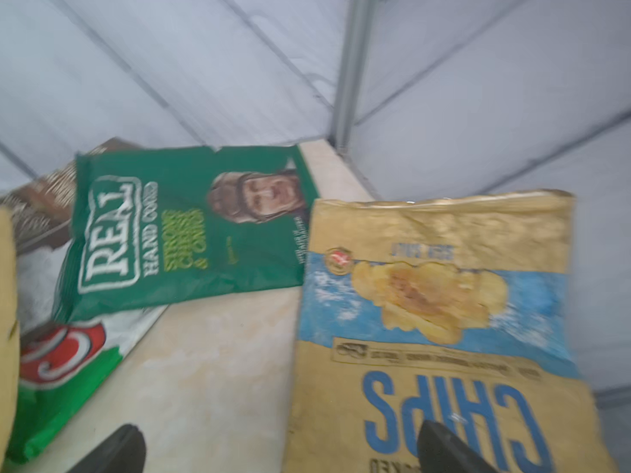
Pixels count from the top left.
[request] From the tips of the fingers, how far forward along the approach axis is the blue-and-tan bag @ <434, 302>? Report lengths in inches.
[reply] 5.6 inches.
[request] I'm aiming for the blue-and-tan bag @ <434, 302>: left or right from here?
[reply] Right.
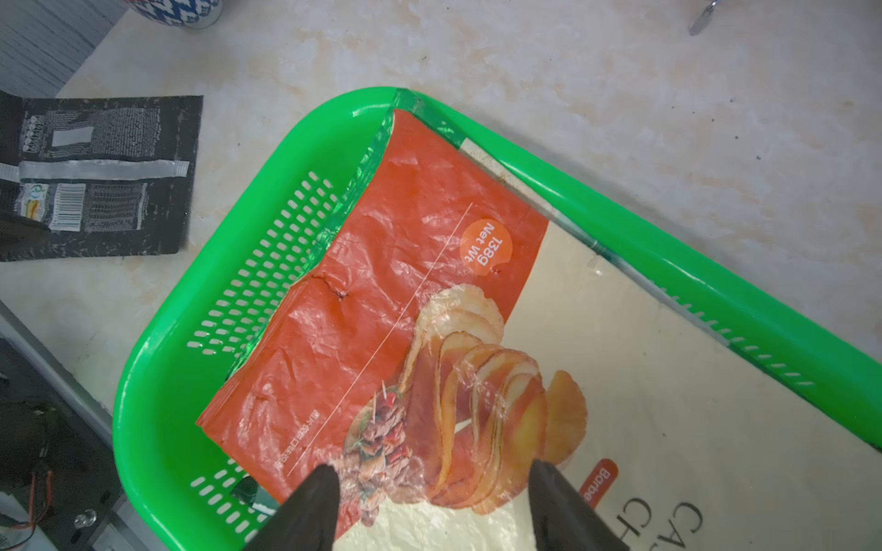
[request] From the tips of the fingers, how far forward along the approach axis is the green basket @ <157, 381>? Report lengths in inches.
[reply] 2.8 inches.
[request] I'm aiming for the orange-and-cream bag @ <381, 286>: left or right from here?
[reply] Left.
